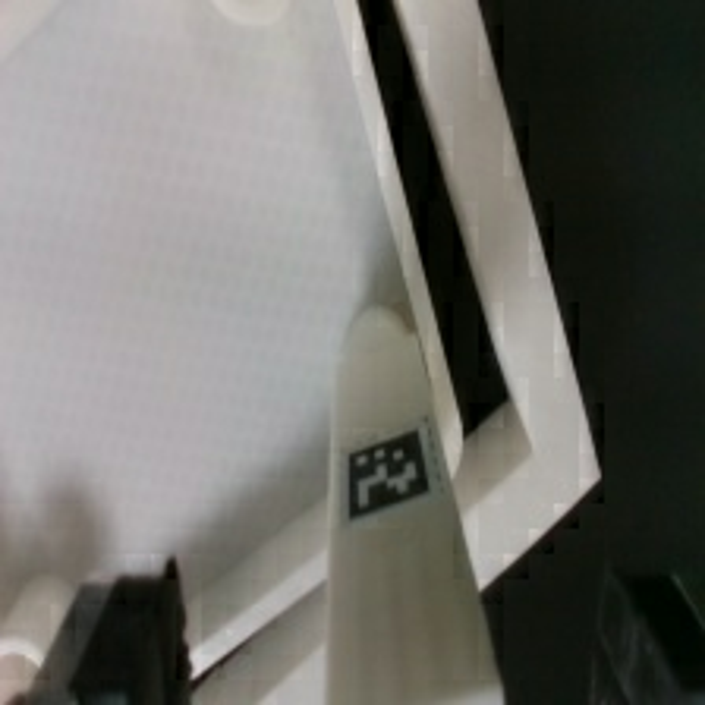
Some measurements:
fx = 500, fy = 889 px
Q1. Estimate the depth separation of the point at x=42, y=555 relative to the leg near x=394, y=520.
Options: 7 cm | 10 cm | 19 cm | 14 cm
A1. 10 cm

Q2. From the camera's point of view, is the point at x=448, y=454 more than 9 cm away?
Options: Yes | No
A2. Yes

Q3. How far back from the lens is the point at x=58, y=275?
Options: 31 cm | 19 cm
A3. 19 cm

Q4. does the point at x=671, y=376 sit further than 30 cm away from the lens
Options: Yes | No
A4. No

